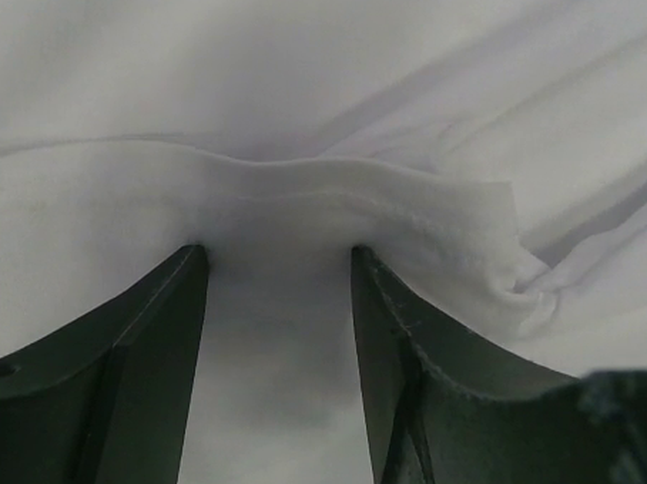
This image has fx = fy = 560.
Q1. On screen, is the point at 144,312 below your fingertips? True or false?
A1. true

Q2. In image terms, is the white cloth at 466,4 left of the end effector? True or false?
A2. false

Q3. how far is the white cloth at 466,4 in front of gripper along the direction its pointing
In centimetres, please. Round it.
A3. 4

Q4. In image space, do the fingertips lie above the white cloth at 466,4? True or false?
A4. false

